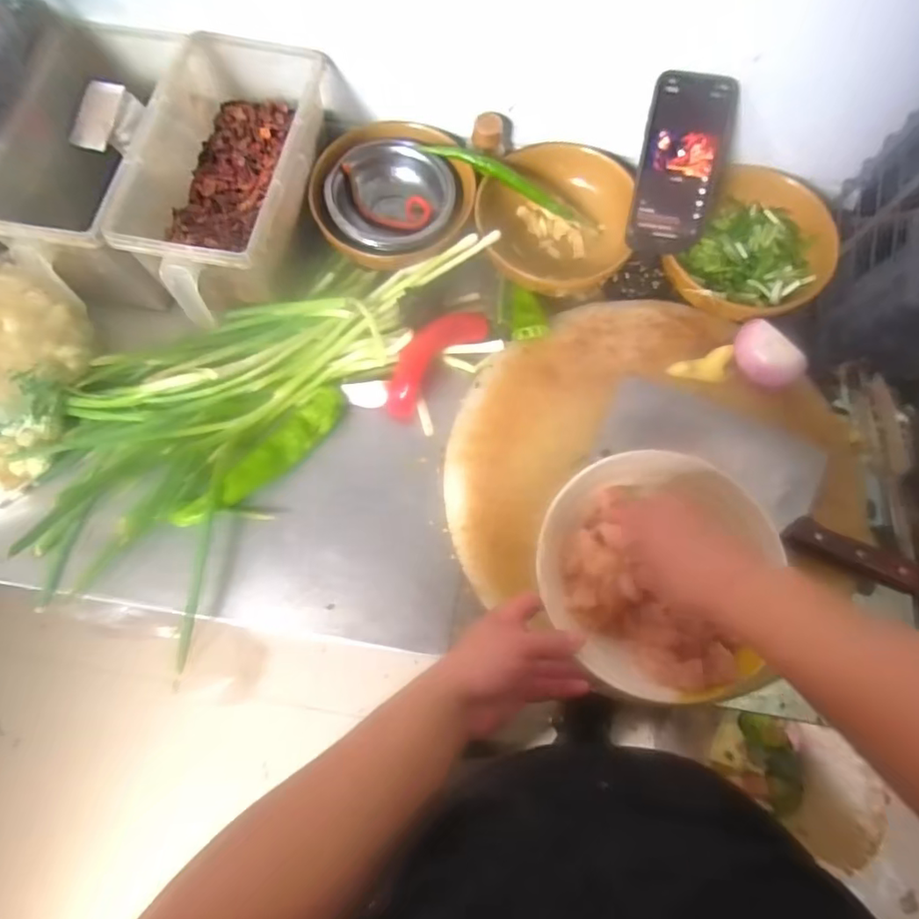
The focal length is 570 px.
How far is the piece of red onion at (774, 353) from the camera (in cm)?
61.0
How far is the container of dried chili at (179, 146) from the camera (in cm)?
61.9
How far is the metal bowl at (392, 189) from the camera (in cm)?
67.9
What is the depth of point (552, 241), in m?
0.642
